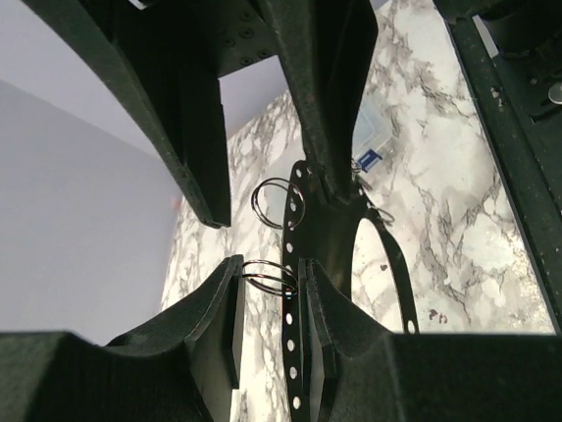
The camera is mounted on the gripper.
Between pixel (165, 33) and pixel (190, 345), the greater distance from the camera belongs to pixel (165, 33).
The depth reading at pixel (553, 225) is 30.7 centimeters.
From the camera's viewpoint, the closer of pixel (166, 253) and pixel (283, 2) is pixel (283, 2).
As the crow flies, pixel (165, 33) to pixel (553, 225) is 32.0 centimeters.
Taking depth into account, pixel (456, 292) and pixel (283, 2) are 31.2 centimeters apart.
